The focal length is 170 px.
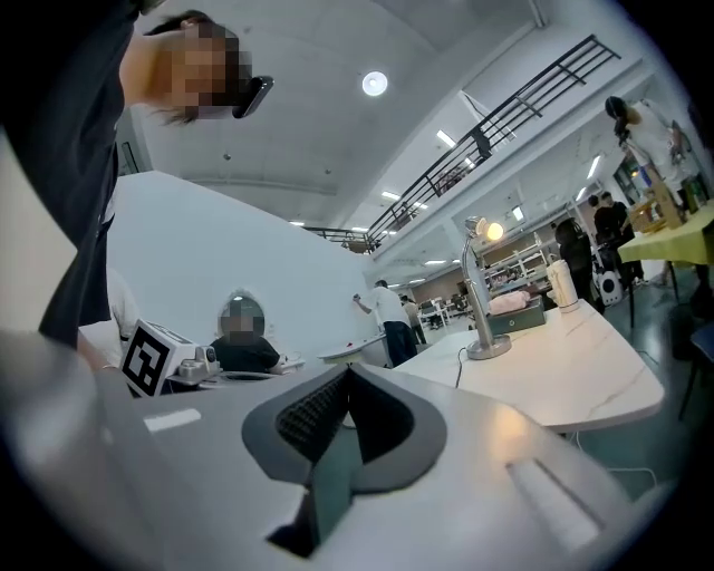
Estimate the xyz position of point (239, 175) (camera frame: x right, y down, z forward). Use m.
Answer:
(-3.374, -3.045, 3.895)

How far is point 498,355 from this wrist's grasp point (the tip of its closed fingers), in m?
0.521

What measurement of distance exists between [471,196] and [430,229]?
3.367 feet

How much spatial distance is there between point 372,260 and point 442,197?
2433 mm

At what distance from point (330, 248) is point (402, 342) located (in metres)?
1.612

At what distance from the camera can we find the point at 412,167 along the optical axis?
4.934 meters

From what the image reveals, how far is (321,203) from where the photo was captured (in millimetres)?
5960

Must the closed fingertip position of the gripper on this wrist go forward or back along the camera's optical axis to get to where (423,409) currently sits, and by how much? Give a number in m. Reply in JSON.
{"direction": "back", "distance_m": 0.047}

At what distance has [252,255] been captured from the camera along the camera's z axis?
5.698 feet

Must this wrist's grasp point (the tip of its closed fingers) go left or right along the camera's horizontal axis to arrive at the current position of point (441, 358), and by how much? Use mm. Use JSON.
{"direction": "right", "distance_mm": 333}

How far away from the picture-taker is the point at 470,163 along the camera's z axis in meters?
2.544

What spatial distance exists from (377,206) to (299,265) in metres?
5.517

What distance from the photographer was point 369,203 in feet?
20.374

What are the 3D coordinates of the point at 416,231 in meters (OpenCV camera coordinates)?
(1.376, -1.055, 3.498)

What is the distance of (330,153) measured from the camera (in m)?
4.160

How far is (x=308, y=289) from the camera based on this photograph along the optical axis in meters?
2.046

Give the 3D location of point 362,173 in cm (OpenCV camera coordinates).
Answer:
(24.7, -335.8, 480.8)

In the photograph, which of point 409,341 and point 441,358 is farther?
point 409,341

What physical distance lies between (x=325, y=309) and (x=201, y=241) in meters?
1.642

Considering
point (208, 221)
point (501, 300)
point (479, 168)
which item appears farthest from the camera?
point (479, 168)

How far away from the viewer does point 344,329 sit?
217.3 centimetres

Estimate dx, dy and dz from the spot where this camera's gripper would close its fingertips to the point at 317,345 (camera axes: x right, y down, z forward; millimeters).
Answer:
(-430, 730, 1780)

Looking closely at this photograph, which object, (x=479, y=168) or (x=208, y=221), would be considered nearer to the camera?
(x=208, y=221)

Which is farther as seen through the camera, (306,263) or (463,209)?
(463,209)

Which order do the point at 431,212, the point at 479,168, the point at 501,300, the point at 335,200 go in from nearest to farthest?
the point at 501,300 < the point at 479,168 < the point at 431,212 < the point at 335,200

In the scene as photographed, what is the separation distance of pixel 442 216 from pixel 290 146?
423.8 cm

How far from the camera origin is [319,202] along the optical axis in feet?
19.307
